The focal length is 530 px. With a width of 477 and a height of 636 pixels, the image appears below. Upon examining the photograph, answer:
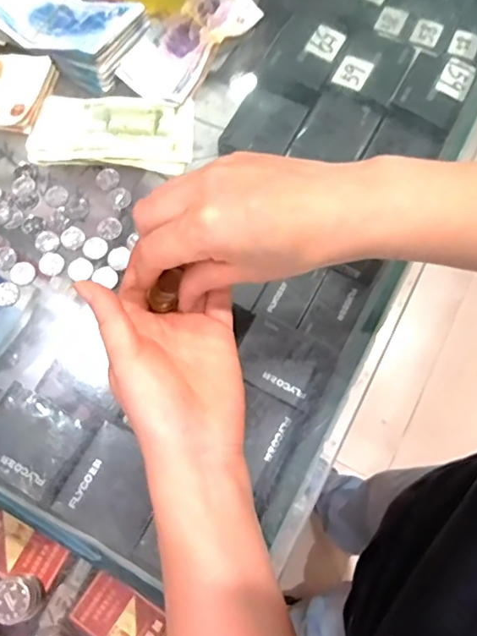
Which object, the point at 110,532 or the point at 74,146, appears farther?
the point at 74,146

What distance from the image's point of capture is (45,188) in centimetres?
41.0

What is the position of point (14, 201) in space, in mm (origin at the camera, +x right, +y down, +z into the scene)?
(-172, -89, 403)

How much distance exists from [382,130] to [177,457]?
388mm

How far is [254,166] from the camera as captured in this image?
0.273m

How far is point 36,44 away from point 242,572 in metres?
0.449

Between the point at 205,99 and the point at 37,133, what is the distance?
0.326 meters

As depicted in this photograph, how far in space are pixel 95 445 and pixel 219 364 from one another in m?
0.147

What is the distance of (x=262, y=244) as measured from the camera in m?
0.262

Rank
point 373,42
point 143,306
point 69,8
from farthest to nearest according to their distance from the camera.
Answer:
point 373,42 > point 69,8 > point 143,306

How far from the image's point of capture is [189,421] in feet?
0.904

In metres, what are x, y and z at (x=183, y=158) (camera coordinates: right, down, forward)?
(-0.044, -0.126, 0.427)

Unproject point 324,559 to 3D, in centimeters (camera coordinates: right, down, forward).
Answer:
(20.1, 56.8, 120.9)

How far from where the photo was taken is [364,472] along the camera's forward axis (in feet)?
4.308

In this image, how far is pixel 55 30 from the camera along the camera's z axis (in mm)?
463

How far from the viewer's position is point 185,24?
1.539 ft

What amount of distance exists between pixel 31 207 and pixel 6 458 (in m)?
0.191

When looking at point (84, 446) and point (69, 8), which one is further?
point (69, 8)

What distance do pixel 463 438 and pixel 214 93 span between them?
40.91 inches

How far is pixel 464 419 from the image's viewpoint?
1320mm

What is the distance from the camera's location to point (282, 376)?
0.430 meters

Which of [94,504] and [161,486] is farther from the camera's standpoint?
[94,504]

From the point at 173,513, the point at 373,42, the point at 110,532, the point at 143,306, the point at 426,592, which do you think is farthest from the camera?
the point at 373,42
